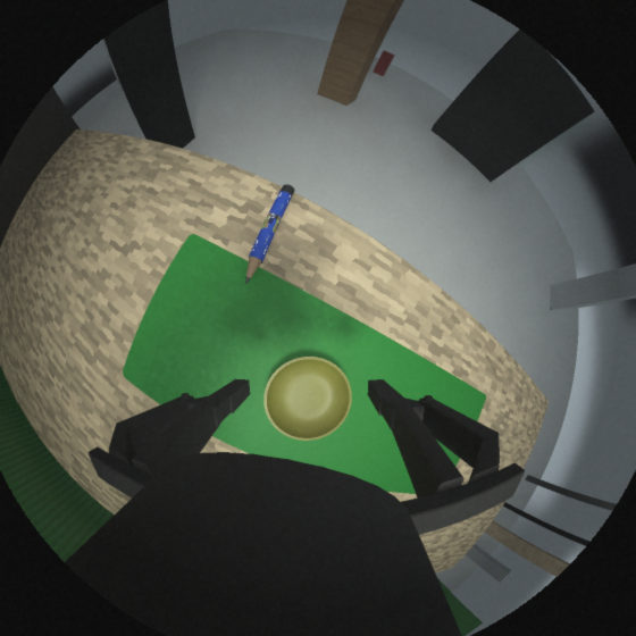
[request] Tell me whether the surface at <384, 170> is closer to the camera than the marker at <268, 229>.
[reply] no
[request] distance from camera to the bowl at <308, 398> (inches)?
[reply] 9.9
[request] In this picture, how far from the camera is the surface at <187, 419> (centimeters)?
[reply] 7.1
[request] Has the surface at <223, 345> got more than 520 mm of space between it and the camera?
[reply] no
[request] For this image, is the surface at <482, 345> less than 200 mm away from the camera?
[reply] no
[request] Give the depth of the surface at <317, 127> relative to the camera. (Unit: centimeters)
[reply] 112.1
